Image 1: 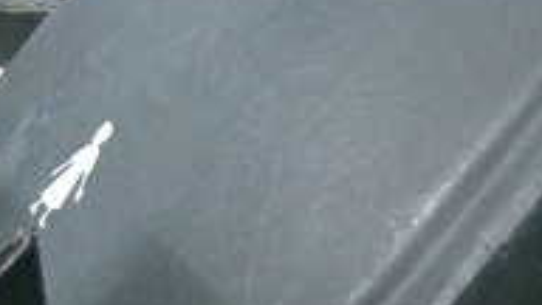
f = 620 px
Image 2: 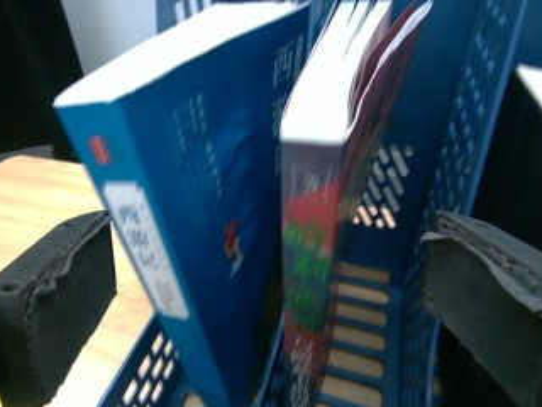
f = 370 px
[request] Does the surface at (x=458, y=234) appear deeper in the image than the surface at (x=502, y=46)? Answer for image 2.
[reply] No
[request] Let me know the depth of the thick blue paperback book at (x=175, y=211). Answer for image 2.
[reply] About 15.7 centimeters
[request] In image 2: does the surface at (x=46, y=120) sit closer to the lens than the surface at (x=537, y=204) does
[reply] No
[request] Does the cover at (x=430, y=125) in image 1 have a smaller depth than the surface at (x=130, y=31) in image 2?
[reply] Yes
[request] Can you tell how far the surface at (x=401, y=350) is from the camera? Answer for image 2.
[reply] About 29.9 centimeters
